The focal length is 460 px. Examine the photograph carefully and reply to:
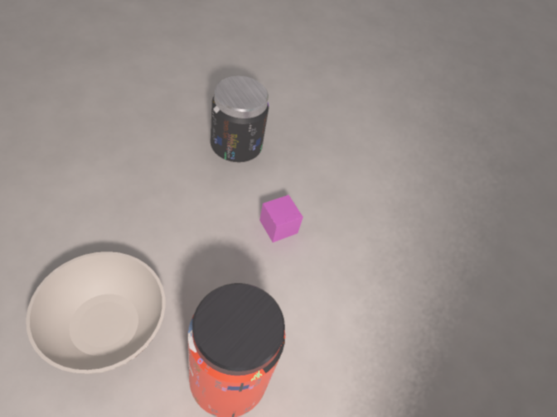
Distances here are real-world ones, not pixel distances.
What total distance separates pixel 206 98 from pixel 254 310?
0.445 m

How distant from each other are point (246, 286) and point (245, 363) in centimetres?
6.4

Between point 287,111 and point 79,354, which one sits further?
point 287,111

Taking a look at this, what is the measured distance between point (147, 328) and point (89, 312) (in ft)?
0.219

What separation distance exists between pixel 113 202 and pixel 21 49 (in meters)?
0.342

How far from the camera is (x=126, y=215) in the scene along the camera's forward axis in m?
0.573

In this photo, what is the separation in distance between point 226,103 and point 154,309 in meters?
0.263

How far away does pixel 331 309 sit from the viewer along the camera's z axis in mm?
538

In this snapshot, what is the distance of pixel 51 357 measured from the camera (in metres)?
0.432

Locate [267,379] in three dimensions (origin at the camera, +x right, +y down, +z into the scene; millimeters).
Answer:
(-9, 144, 388)

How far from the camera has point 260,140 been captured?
0.634 m

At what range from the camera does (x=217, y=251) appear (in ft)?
1.844

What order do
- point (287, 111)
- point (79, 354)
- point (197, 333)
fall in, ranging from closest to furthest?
point (197, 333) → point (79, 354) → point (287, 111)

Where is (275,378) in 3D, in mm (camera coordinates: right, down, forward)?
(-3, 177, 481)

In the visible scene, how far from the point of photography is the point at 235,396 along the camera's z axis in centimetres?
38.7

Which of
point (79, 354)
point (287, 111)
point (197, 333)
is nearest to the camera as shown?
point (197, 333)

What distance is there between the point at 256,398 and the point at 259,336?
0.098m

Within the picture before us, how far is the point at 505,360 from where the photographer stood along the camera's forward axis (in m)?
0.531

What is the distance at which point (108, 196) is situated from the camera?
58.7 centimetres

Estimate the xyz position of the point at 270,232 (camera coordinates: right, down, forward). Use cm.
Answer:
(-1.0, 3.0, 57.6)

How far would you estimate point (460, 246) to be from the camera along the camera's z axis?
0.621m
